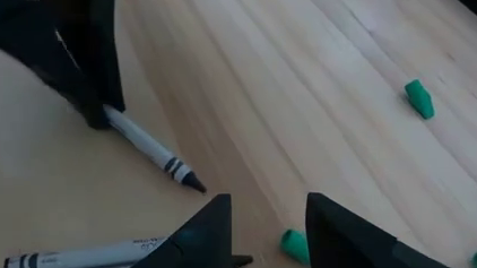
The distance separating the silvery grey crayon at (175, 167) from the fingertips is 3 inches.
